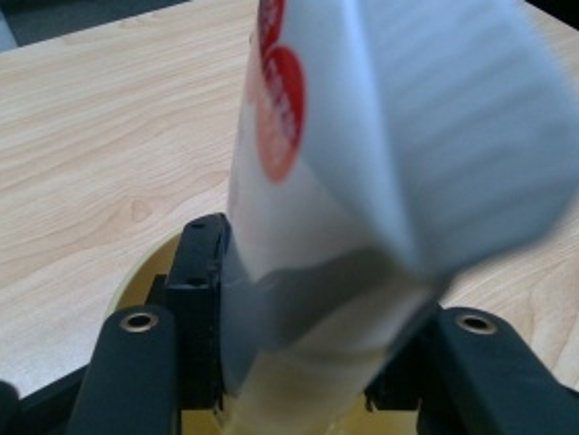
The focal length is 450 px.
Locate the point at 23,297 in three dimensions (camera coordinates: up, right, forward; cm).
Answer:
(-3.9, -12.7, 19.9)

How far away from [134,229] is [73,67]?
0.487 feet

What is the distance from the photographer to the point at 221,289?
3.16 inches

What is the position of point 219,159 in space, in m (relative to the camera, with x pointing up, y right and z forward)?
(0.035, -0.043, 0.272)

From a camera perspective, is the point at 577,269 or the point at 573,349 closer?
the point at 573,349

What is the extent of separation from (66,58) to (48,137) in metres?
0.079

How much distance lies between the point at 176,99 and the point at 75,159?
0.264 ft

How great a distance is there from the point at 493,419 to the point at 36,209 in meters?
0.239

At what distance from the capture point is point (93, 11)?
1362 mm

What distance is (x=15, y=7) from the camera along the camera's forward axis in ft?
4.310

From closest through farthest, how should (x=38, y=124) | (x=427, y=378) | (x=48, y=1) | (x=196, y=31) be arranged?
1. (x=427, y=378)
2. (x=38, y=124)
3. (x=196, y=31)
4. (x=48, y=1)

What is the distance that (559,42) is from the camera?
0.417 m

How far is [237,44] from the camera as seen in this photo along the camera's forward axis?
1.130 feet

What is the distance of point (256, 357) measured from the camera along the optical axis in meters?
0.074

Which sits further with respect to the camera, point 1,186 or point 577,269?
point 577,269

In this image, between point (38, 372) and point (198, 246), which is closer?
point (198, 246)

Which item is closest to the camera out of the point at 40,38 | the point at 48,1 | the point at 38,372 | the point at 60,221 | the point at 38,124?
the point at 38,372

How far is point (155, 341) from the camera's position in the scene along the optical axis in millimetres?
66

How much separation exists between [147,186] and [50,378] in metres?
0.114

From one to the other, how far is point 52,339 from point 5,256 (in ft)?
0.177

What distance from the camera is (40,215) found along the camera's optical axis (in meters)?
0.227

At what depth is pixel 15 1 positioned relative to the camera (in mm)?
1333

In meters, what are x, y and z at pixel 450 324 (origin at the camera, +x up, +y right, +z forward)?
(-0.018, 0.026, 0.077)
